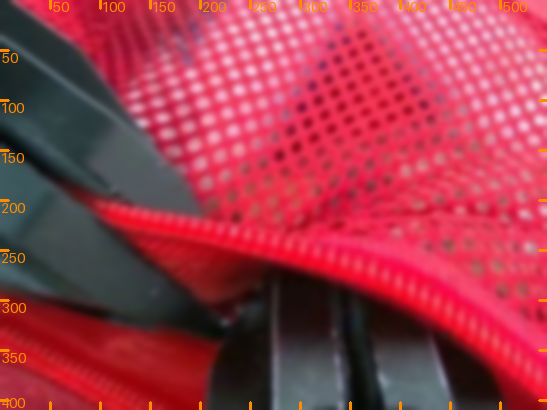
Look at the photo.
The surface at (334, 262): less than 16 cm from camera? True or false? True.
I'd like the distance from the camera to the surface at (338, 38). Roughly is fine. About 11 cm.
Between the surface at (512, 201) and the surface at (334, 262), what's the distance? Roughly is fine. About 5 cm.
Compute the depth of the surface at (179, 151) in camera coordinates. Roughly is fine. About 9 cm.
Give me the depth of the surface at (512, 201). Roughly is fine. About 11 cm.
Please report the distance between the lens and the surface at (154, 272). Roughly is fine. About 8 cm.
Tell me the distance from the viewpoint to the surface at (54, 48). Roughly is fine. About 8 cm.
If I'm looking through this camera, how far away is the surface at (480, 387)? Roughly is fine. About 6 cm.
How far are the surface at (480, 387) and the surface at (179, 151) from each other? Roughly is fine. About 6 cm.
